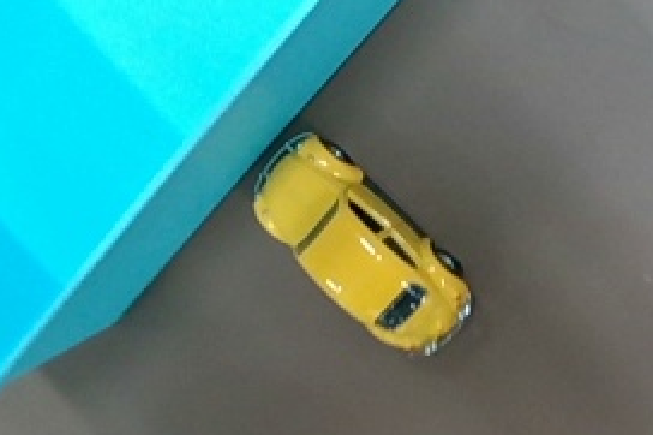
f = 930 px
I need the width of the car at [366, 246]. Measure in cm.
4.9 cm
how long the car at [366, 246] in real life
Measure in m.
0.110 m
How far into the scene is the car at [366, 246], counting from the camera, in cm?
39.3 cm
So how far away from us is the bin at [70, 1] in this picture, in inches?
17.2 in
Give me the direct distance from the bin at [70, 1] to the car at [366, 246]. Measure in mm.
192 mm
